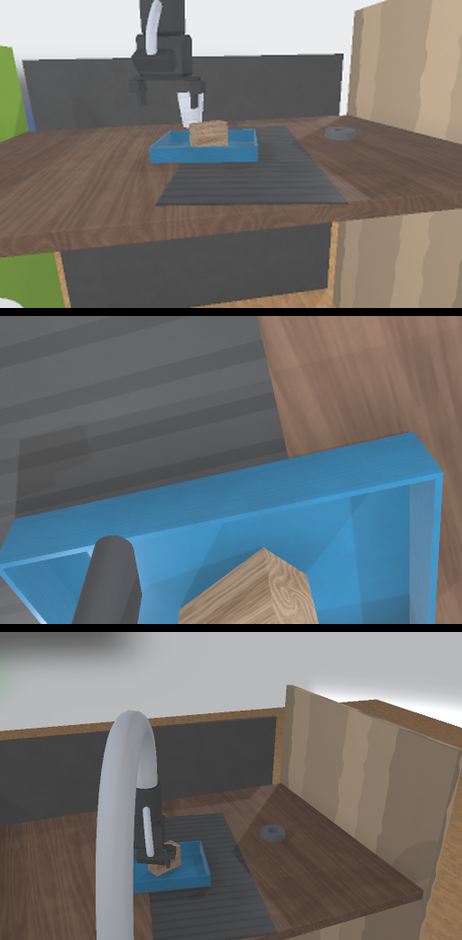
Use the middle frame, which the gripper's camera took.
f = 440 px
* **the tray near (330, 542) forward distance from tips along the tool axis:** 0.116 m.
